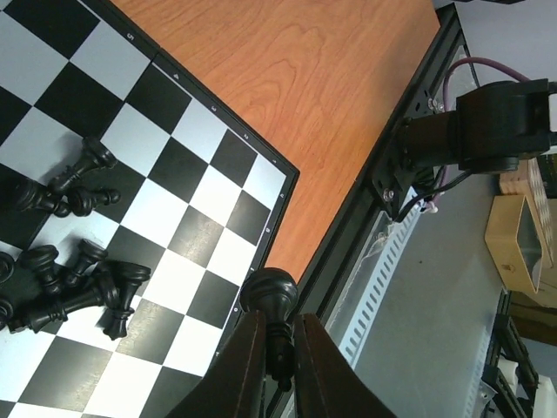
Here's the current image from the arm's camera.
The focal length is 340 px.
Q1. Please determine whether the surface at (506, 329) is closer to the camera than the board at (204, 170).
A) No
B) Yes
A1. A

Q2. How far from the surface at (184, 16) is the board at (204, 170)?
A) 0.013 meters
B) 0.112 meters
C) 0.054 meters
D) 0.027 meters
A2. B

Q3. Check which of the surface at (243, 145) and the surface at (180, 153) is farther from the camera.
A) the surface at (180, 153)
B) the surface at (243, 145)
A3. B

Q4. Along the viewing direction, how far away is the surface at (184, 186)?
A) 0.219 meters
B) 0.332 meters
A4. A

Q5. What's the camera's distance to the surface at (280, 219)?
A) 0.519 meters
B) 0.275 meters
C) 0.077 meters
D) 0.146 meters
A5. B

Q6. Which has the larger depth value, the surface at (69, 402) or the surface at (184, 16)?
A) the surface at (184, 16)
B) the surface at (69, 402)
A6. A

